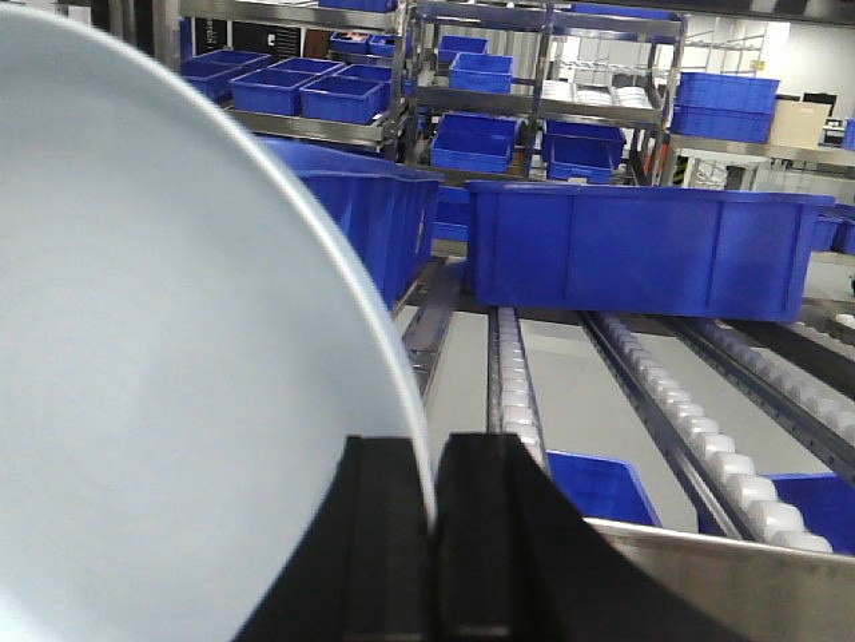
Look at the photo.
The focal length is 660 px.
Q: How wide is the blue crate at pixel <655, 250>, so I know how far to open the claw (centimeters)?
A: 16.4cm.
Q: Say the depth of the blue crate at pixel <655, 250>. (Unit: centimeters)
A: 86.2cm.
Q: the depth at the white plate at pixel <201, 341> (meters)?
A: 0.149m.
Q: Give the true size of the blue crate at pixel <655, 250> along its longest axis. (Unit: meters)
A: 0.431m.
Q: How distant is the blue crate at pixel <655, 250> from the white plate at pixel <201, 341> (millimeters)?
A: 797mm.
